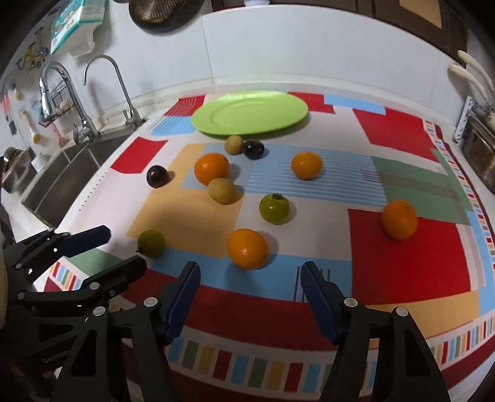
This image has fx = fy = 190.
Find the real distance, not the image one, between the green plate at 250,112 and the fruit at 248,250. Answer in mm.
295 mm

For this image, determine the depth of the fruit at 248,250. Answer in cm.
13.7 cm

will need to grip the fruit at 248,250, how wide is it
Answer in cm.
3.4 cm

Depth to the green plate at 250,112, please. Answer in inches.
13.1 in

